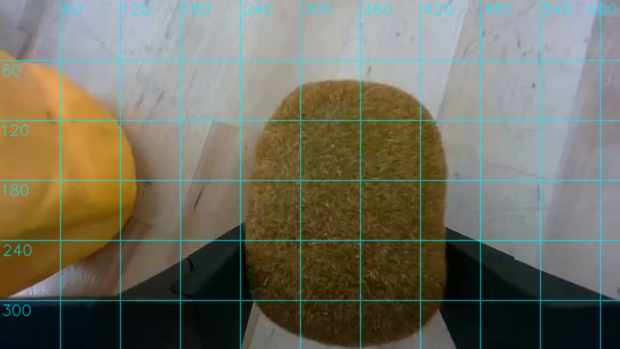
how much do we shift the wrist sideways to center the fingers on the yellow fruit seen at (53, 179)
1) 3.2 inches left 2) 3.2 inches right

1) 3.2 inches left

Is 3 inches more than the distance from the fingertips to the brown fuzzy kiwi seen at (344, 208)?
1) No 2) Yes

2) Yes

